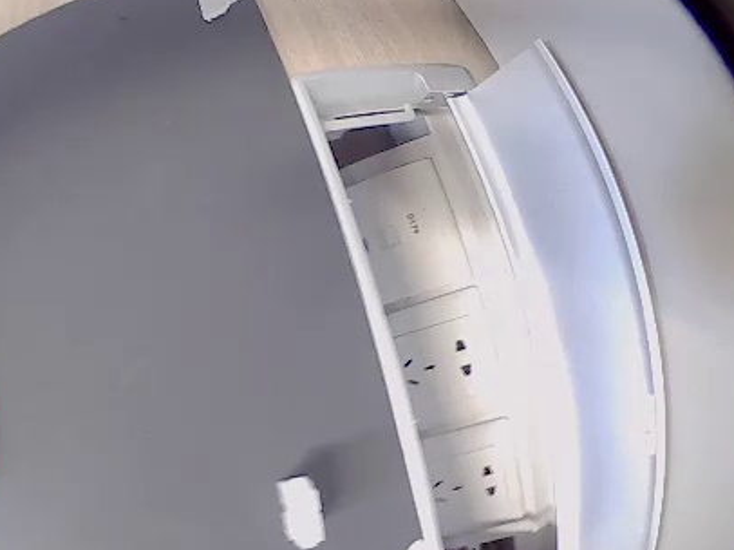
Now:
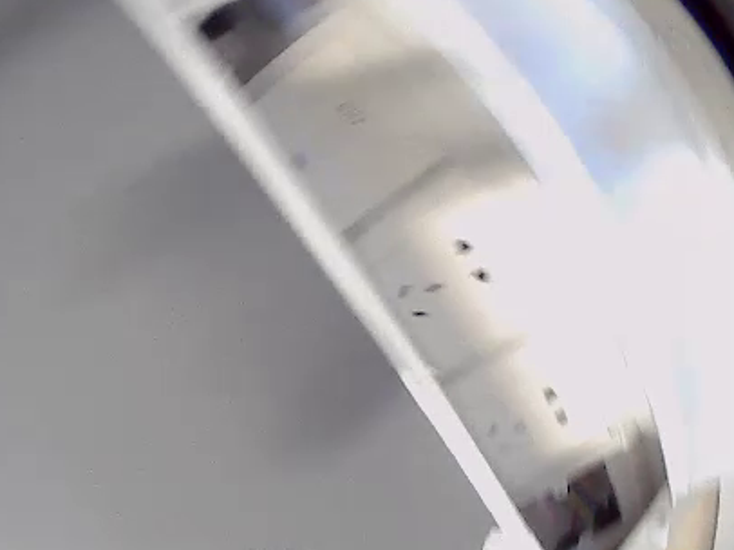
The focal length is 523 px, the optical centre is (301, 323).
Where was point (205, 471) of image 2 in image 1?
[264, 441]
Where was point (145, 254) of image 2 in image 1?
[271, 303]
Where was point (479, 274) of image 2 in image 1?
[466, 368]
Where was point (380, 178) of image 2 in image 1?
[418, 280]
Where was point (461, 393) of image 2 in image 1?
[427, 447]
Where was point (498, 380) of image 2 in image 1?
[452, 449]
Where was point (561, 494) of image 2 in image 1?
[473, 549]
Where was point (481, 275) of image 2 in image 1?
[467, 369]
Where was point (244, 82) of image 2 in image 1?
[344, 166]
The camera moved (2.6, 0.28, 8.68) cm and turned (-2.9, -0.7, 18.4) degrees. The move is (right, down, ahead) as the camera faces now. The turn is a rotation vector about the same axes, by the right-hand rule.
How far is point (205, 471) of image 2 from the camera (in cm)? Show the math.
Same point in image 1: (264, 441)
Lens distortion: too large to triangulate
Depth ~ 12.4 cm
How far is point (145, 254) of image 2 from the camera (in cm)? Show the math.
Same point in image 1: (271, 303)
Lens distortion: too large to triangulate
Depth ~ 12.5 cm
